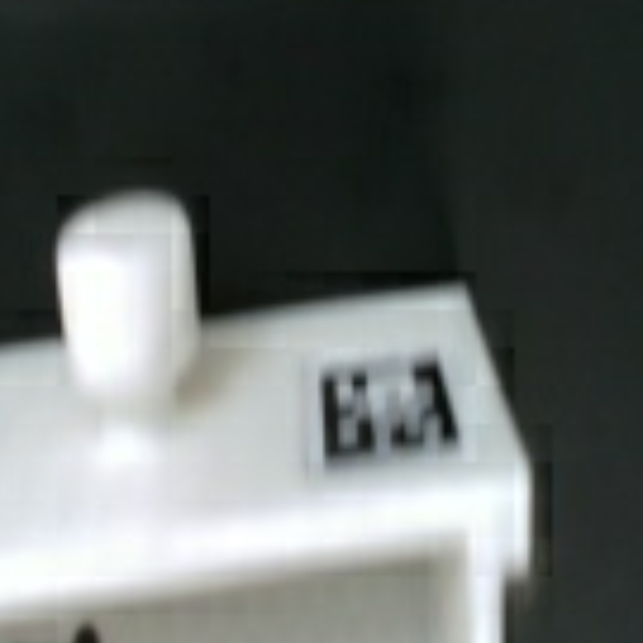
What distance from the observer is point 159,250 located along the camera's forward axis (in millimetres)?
107

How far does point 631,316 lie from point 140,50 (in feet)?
0.313

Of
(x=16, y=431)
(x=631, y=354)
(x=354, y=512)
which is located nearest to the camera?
(x=354, y=512)

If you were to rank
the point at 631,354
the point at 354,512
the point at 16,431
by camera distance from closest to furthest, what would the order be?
the point at 354,512 → the point at 16,431 → the point at 631,354

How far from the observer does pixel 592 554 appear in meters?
0.154

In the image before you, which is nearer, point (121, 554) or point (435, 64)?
point (121, 554)

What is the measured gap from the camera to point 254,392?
12.0 centimetres

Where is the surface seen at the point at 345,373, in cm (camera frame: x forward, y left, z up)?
(12.1, -0.4, -0.5)

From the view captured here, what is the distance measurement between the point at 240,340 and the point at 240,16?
3.2 cm

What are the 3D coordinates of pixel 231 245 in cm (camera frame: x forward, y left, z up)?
(13.8, 1.6, 0.8)

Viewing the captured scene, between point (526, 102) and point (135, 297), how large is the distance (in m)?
0.072

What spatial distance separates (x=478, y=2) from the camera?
13.0 cm

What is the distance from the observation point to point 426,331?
0.128 metres

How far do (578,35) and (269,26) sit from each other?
0.180 feet

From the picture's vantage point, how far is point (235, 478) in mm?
105

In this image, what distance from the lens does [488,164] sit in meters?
0.136

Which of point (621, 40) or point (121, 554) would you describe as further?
point (621, 40)

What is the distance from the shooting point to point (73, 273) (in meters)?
0.106

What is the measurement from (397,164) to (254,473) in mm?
48

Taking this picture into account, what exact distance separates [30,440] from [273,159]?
4.8 cm

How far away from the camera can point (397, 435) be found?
0.352 feet

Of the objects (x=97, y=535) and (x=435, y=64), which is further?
(x=435, y=64)

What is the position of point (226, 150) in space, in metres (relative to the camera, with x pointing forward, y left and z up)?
(0.135, 0.017, 0.017)
